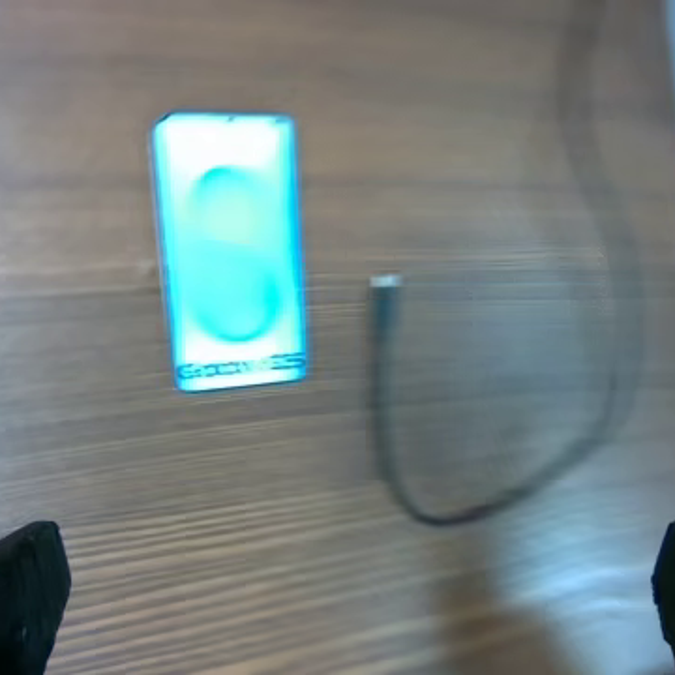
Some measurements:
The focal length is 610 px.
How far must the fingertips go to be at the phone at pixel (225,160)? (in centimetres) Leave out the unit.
27.4
